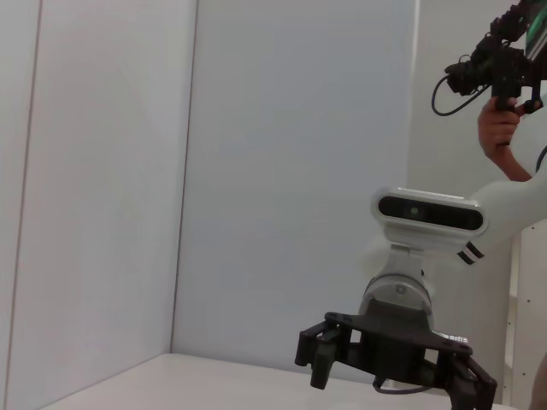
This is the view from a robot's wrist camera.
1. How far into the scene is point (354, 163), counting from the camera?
0.799 meters
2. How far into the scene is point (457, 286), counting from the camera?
1.764 meters
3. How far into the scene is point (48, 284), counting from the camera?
0.610 meters
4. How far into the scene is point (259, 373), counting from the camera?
0.819 meters
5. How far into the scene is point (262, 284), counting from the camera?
0.846 meters
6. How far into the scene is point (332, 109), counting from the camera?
0.806 meters
